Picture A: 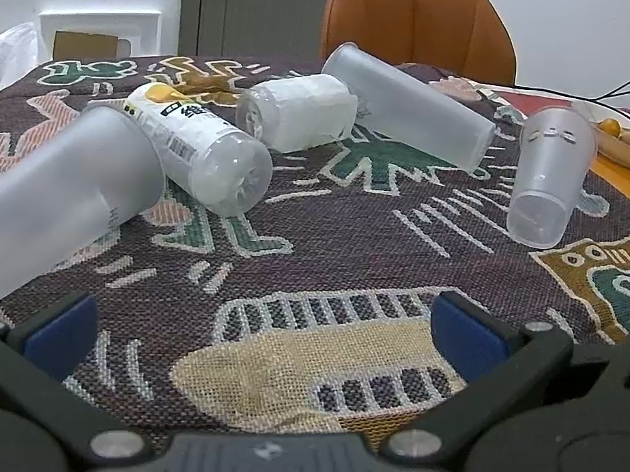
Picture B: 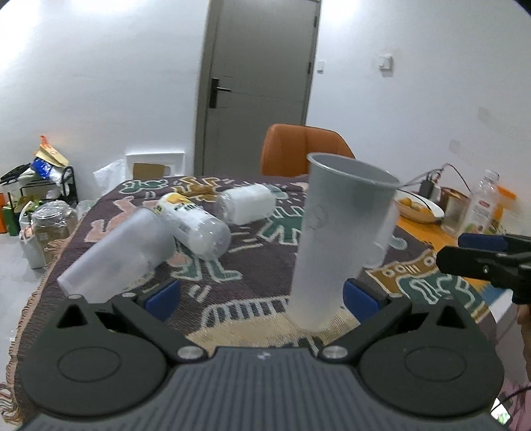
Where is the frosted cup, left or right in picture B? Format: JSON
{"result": "right"}
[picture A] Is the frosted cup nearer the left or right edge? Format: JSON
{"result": "left"}
